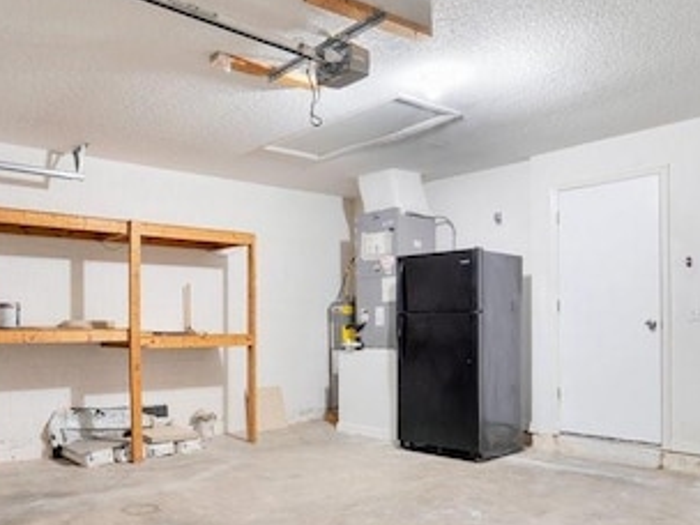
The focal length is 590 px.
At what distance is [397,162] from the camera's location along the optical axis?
5381 millimetres

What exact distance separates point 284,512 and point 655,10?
113 inches

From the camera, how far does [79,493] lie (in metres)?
3.06

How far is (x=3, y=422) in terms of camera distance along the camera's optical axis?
3749 millimetres

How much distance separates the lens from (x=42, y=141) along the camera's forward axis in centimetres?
401

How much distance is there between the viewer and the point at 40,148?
4.16m

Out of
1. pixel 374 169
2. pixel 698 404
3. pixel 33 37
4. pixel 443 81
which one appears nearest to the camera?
pixel 33 37

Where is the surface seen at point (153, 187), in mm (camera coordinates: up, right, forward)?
(632, -1704, 4880)

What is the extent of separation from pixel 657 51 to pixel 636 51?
0.11 meters

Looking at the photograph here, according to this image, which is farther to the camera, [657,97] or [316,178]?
[316,178]

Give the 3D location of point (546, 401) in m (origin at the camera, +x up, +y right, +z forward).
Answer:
(-1.14, 1.50, 5.04)

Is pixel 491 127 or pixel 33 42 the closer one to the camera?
pixel 33 42

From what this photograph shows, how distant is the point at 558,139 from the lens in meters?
4.93

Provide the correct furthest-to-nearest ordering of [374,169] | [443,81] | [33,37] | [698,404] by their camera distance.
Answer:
[374,169] → [698,404] → [443,81] → [33,37]

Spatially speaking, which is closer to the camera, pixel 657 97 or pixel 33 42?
pixel 33 42

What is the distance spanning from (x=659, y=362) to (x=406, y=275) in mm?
1834

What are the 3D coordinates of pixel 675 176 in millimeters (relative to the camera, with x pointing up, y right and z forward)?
(546, 2128, 4648)

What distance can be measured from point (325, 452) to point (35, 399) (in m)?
2.23

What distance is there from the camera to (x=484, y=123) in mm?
4397

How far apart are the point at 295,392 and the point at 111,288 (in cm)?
221

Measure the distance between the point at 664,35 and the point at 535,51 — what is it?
0.55 m

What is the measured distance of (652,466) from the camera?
14.7 ft

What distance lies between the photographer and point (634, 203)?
4.82 metres
